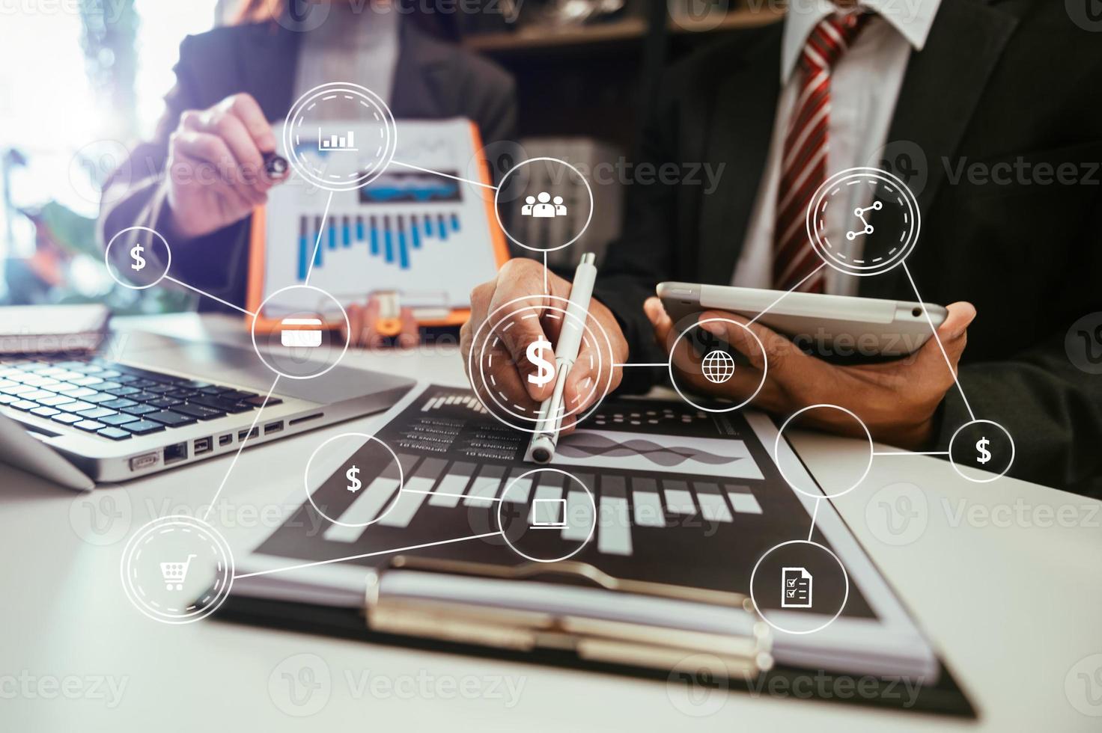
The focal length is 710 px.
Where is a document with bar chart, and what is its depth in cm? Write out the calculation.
Position in the image: (638, 502)
Edges: (319, 480), (870, 562)
Span in the image = √((870 − 319)² + (562 − 480)²) = 557 px
True span ≈ 24.2 cm
Distance = focal length × true span ÷ span in the image = 710 × 24.2 ÷ 557 = 30.8 cm
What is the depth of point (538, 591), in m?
0.243
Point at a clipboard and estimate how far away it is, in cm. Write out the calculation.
Position in the image: (599, 578)
Edges: (284, 523), (907, 611)
Span in the image = √((907 − 284)² + (611 − 523)²) = 629 px
True span ≈ 22.1 cm
Distance = focal length × true span ÷ span in the image = 710 × 22.1 ÷ 629 = 24.9 cm
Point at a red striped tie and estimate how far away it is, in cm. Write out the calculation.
Position in the image: (808, 152)
Edges: (786, 289), (830, 16)
Span in the image = √((830 − 786)² + (289 − 16)²) = 277 px
True span ≈ 24.6 cm
Distance = focal length × true span ÷ span in the image = 710 × 24.6 ÷ 277 = 63.1 cm
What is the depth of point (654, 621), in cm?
23.3
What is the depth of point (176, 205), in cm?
55.9
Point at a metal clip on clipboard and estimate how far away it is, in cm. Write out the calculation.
Position in the image: (562, 624)
Edges: (367, 595), (770, 644)
Span in the image = √((770 − 367)² + (644 − 595)²) = 406 px
True span ≈ 13.5 cm
Distance = focal length × true span ÷ span in the image = 710 × 13.5 ÷ 406 = 23.6 cm
